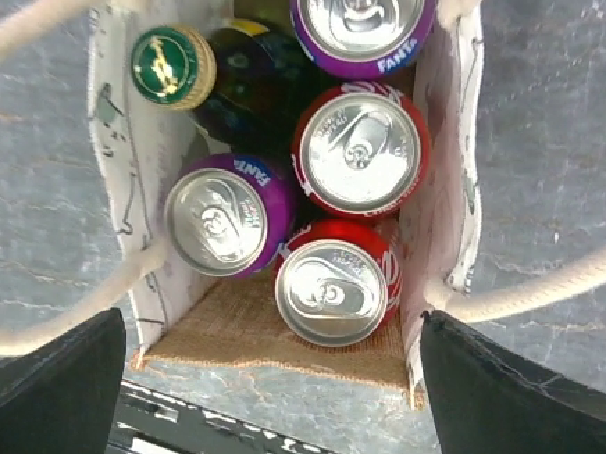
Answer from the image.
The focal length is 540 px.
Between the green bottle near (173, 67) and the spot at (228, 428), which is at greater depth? spot at (228, 428)
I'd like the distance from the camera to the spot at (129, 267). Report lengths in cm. 23
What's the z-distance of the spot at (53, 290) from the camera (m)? 0.42
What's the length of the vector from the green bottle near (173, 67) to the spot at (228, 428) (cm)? 32
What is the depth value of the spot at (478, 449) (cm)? 10
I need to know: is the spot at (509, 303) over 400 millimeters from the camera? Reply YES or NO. NO
